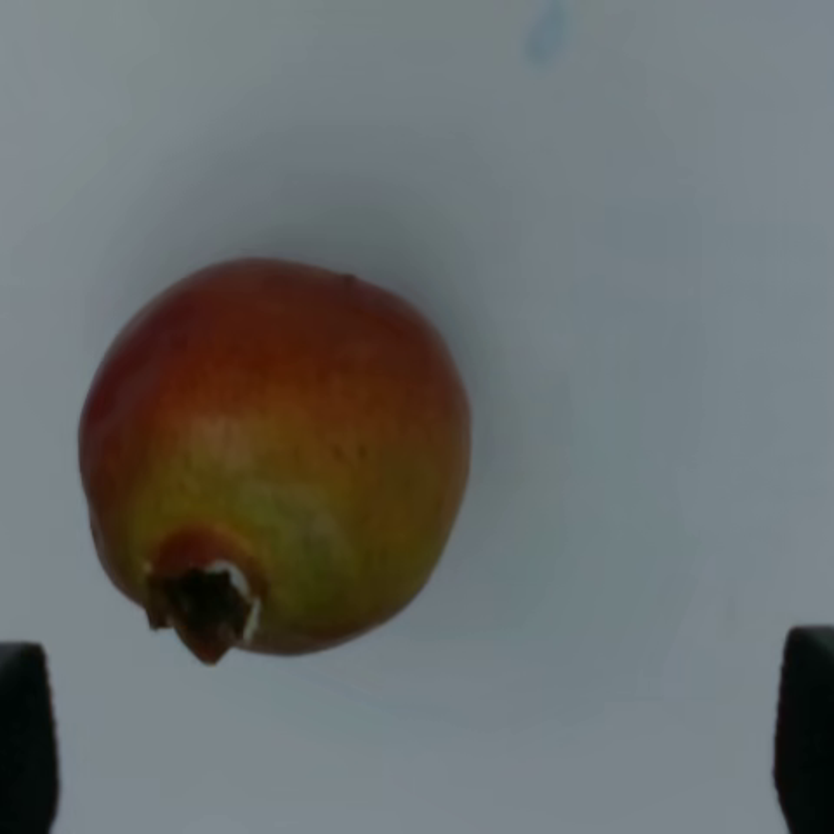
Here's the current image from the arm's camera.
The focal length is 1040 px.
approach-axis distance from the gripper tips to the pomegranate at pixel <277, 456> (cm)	6.4
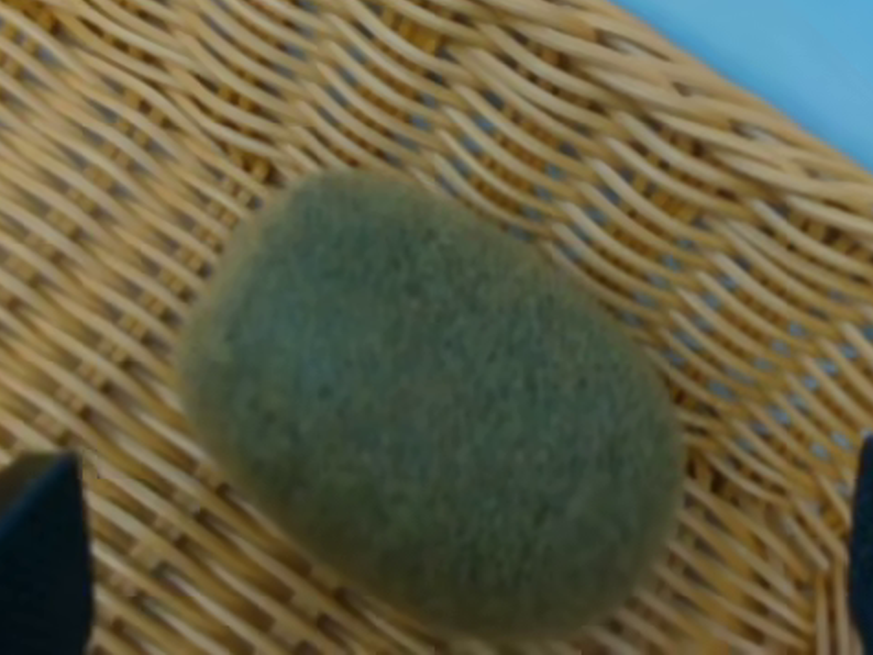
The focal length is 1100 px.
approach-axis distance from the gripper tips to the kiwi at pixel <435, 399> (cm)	3.0
